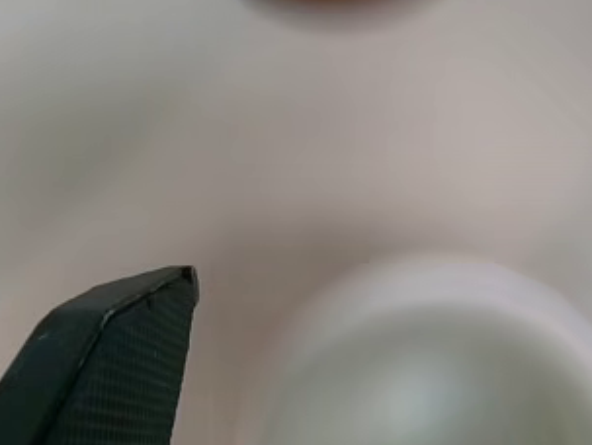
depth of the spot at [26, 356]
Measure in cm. 7.5
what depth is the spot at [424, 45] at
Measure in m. 0.249
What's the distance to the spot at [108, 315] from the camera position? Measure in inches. 3.1
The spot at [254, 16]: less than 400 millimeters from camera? yep
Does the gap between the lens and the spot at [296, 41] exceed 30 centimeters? nope
